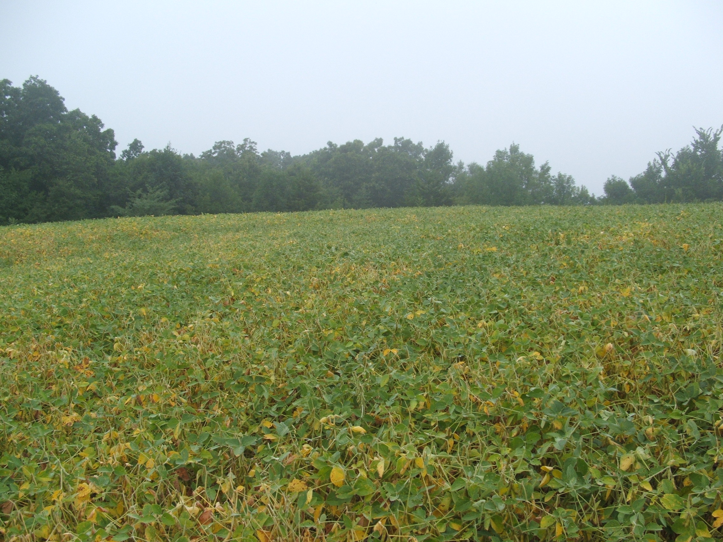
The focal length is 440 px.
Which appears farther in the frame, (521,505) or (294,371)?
(294,371)

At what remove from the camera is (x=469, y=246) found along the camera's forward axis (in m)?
6.57

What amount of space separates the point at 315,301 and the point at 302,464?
2.38m

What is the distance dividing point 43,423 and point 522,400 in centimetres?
300

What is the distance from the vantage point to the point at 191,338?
375 cm

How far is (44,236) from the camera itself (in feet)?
42.1

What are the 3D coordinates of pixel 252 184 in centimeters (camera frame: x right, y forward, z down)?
(-1147, 4591, -907)

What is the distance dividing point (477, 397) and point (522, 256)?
3.60 m

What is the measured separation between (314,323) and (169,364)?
1.18 m

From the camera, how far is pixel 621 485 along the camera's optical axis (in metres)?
1.72

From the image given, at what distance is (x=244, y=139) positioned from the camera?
6450 cm

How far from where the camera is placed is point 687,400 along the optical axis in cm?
218

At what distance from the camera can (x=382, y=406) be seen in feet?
8.00

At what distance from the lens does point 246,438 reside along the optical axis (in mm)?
2217

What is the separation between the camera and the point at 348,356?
3.16m

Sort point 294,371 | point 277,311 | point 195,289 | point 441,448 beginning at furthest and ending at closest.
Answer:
point 195,289 > point 277,311 > point 294,371 > point 441,448

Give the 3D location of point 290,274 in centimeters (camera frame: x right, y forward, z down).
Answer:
(-94, 580, 5)

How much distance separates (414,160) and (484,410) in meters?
57.6

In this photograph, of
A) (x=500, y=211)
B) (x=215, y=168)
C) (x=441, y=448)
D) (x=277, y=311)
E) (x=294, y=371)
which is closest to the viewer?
(x=441, y=448)

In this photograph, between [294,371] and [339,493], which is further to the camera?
[294,371]

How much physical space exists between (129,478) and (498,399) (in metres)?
1.89

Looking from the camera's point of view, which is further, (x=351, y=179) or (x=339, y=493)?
(x=351, y=179)

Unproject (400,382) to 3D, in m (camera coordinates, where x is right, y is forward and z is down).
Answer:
(0.24, 2.68, 0.68)
